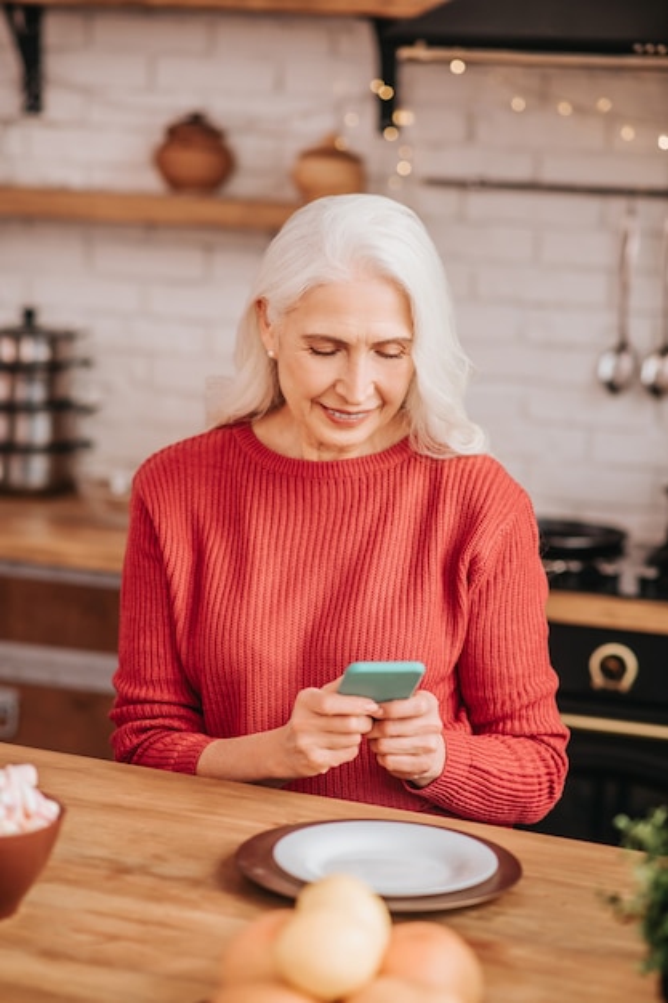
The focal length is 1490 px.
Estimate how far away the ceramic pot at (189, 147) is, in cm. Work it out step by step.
Edge pixels: (154, 158), (234, 158)
True span ≈ 19.0 cm
Span in pixels = 234 - 154 = 80 px
Depth = focal length * true span / span in pixels = 1490 * 19.0 / 80 = 353.9 cm
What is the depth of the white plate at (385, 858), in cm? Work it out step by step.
Edge pixels: (272, 851), (497, 868)
True span ≈ 21.3 cm
Span in pixels = sqrt((497 - 272)^2 + (868 - 851)^2) = 226 px
Depth = focal length * true span / span in pixels = 1490 * 21.3 / 226 = 140.4 cm
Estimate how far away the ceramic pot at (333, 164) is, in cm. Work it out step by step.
Edge pixels: (291, 172), (366, 172)
True span ≈ 16.9 cm
Span in pixels = 366 - 291 = 75 px
Depth = focal length * true span / span in pixels = 1490 * 16.9 / 75 = 335.7 cm
